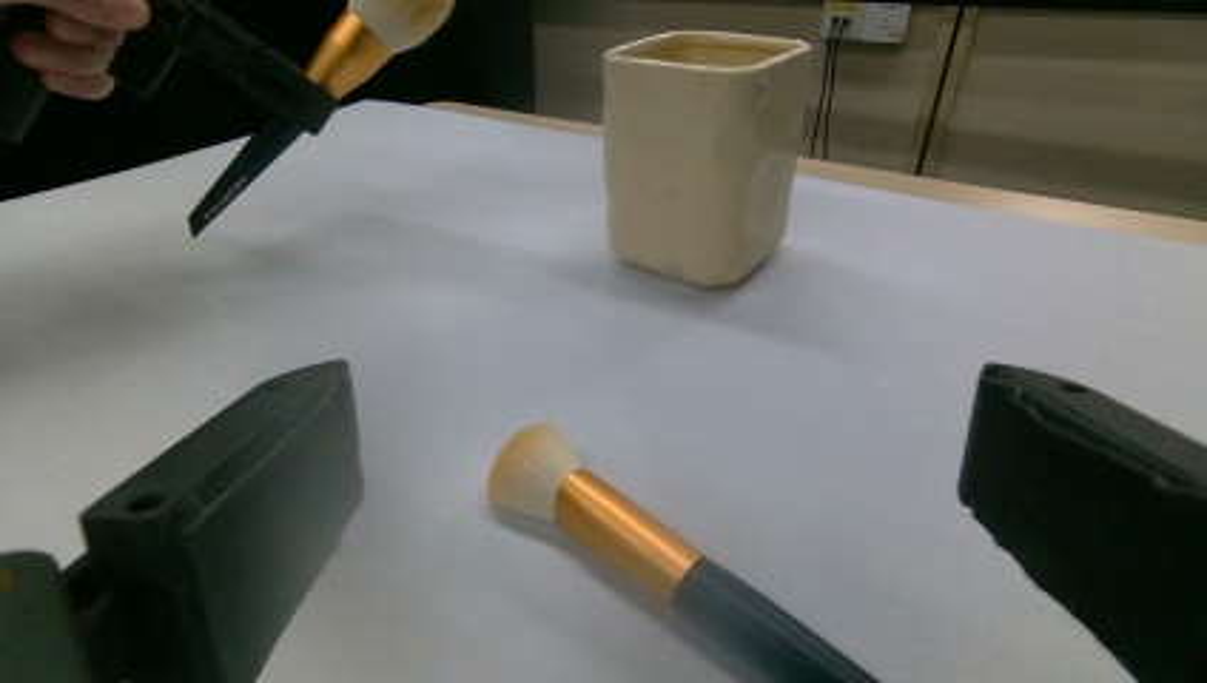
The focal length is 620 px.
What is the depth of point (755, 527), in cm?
19.8
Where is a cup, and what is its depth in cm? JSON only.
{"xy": [704, 152], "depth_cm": 27.3}
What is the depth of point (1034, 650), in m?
0.162
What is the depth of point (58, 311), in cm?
32.7
